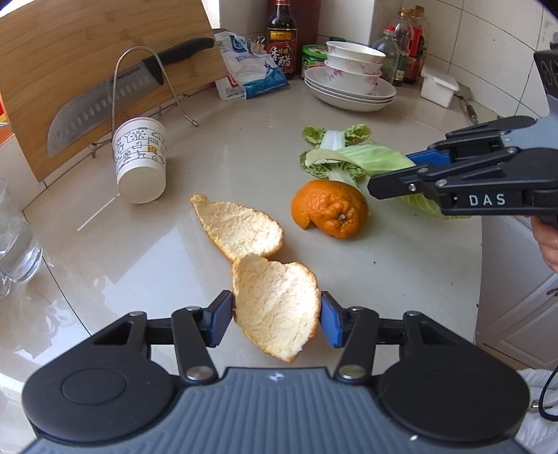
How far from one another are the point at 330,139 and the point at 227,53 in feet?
0.93

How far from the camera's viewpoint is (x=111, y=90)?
0.24 m

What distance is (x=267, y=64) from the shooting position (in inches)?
17.37

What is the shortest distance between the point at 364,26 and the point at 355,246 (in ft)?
1.93

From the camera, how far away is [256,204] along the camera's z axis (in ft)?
0.86

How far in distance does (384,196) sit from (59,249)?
325 mm

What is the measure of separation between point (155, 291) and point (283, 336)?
0.397 feet

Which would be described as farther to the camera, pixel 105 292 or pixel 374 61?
pixel 374 61

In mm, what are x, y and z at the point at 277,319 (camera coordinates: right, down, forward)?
(1, 48, 142)

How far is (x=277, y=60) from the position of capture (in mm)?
486

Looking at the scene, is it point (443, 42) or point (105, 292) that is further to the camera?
point (443, 42)

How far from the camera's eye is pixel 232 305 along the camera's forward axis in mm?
144

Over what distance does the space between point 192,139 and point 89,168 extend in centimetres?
16.7

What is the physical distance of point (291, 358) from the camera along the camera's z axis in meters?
0.13

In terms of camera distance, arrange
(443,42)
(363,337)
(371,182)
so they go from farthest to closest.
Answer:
(443,42)
(371,182)
(363,337)

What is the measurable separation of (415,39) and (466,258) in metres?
0.68

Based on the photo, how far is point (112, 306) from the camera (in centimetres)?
18.4

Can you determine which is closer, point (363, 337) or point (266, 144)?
point (363, 337)

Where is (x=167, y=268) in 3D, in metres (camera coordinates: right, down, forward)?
(-0.094, 0.029, 0.211)

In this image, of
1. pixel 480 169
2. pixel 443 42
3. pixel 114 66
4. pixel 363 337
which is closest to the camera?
pixel 363 337

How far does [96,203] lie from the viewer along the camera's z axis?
260mm

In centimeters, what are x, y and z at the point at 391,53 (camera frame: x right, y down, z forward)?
(26.7, -41.9, 44.9)

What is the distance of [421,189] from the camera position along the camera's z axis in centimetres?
14.1
